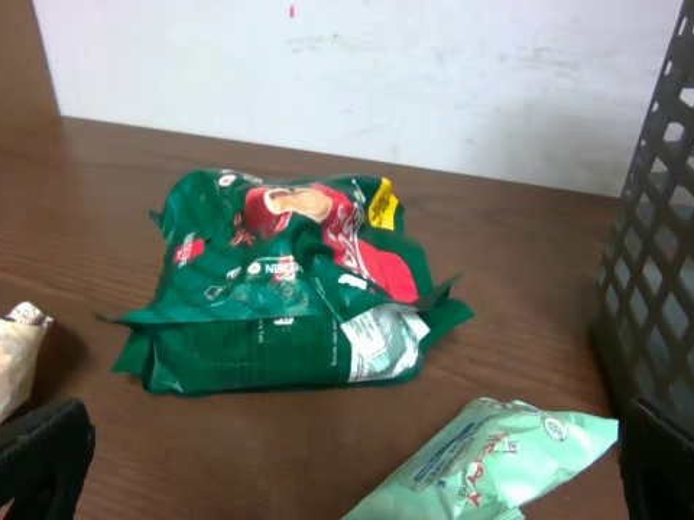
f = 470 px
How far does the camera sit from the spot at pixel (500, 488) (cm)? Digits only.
20.6

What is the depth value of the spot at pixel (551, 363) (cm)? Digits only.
35.2

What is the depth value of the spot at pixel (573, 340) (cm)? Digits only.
37.6

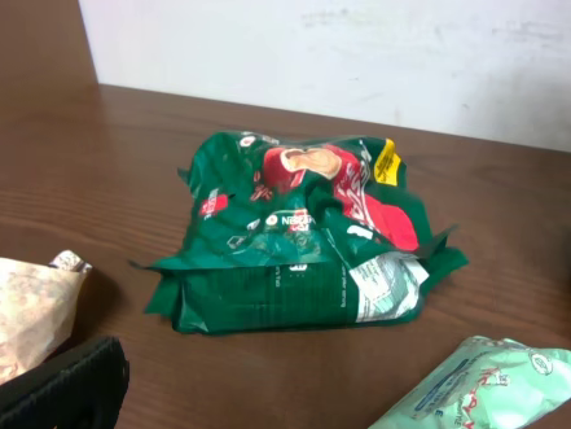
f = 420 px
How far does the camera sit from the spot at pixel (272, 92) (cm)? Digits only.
65.3

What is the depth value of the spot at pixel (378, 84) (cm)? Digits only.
58.9

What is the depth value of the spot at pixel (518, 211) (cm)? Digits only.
43.2

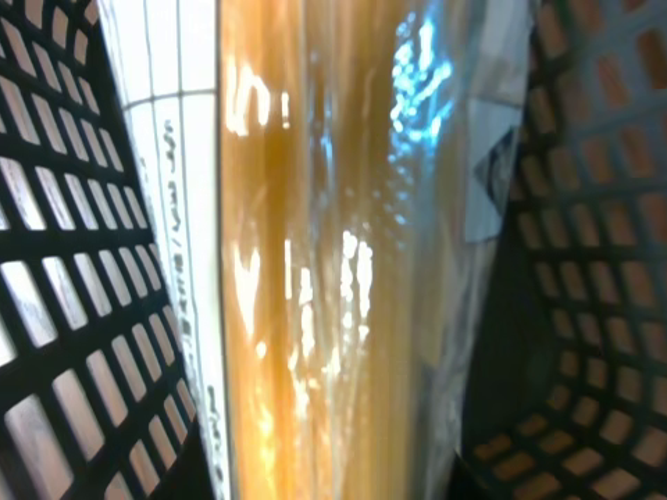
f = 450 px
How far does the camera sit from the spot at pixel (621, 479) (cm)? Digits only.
23.8

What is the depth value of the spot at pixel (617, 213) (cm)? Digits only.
22.7

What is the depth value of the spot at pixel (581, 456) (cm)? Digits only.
26.2

